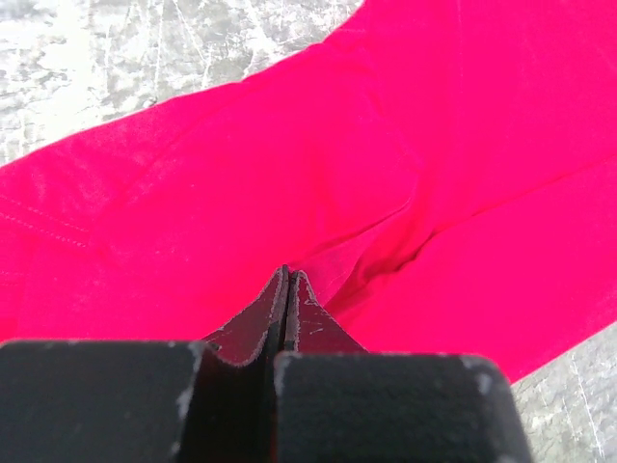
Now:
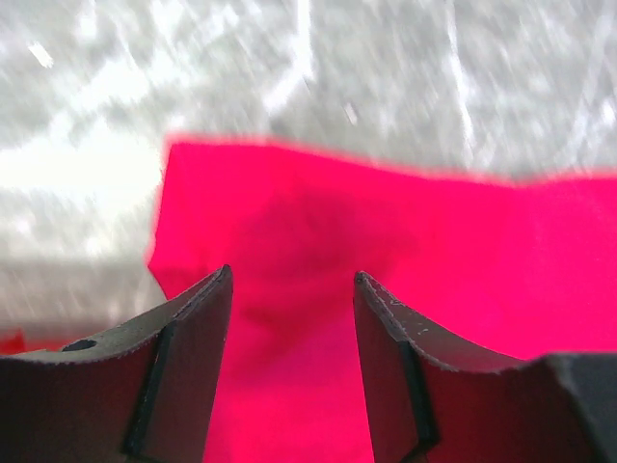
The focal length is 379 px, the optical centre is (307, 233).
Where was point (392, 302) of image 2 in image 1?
on the gripper
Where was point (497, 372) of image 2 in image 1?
on the gripper
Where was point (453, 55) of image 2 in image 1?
[258, 32]
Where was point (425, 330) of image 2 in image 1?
on the gripper
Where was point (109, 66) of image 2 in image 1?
out of view
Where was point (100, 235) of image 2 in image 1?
out of view
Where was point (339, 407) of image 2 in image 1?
hidden
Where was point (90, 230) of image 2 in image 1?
out of view
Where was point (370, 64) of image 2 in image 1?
[164, 60]
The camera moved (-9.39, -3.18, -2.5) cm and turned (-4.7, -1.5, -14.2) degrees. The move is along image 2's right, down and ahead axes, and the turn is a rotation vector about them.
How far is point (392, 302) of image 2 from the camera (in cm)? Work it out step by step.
In image 1: it moves with the camera, so can't triangulate
Estimated depth ≈ 10.8 cm
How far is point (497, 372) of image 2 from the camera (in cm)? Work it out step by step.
In image 1: it moves with the camera, so can't triangulate
Estimated depth ≈ 4.2 cm
